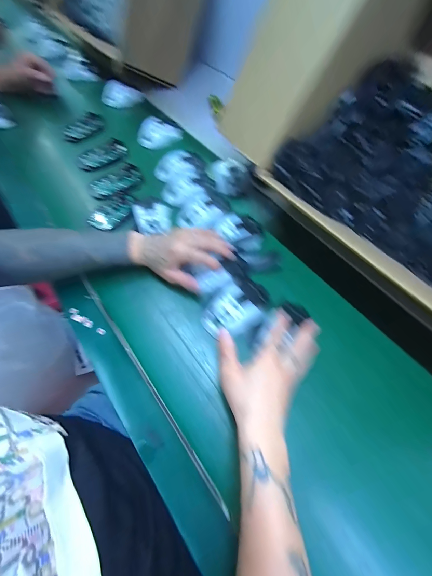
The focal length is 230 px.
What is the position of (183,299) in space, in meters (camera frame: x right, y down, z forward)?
(-0.055, 0.019, 0.391)

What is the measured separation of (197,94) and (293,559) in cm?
104.4

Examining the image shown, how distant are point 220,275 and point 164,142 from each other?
41.9 cm

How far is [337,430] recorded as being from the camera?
0.60 m

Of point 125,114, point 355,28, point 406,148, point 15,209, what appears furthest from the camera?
point 125,114

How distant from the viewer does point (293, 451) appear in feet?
2.11

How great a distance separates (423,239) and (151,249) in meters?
0.45

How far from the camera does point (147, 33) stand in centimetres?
66.4

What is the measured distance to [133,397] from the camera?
0.33 metres

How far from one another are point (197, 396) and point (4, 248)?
1.091 feet

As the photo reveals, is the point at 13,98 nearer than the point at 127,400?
No

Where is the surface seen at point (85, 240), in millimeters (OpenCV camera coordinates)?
(-199, -74, 355)

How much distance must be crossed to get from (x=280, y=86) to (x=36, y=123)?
66.2 centimetres

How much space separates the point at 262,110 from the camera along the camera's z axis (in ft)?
1.39

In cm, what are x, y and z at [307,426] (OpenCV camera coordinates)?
(25.4, 38.7, 64.5)

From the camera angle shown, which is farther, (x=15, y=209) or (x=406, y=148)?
(x=15, y=209)

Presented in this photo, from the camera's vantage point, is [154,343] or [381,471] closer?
[154,343]

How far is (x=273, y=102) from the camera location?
0.42m

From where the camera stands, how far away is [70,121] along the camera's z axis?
0.61m

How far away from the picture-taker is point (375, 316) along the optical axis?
1.778 ft

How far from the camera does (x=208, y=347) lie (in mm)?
356

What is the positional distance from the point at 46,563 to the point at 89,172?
623 millimetres

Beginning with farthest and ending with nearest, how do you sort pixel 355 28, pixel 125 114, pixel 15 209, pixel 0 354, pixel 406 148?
1. pixel 125 114
2. pixel 15 209
3. pixel 0 354
4. pixel 406 148
5. pixel 355 28
